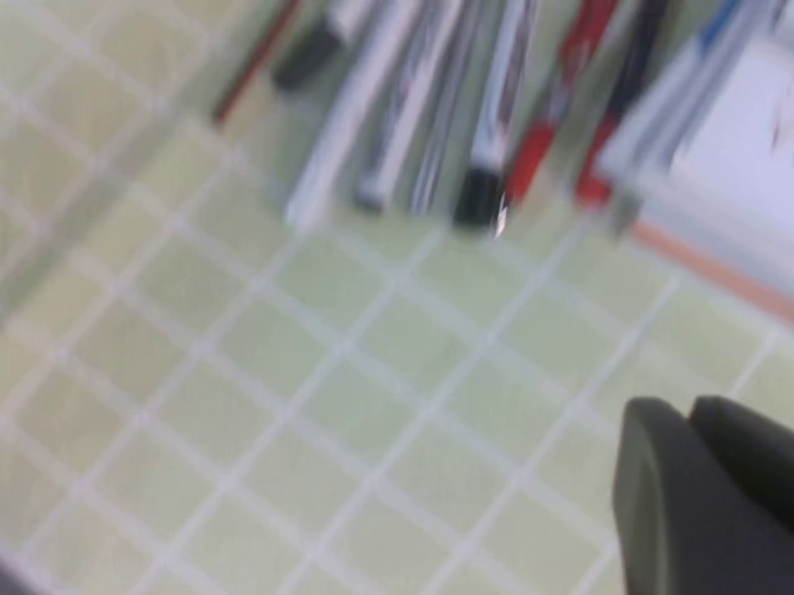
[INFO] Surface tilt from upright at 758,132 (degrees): 88
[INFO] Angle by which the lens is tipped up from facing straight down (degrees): 9
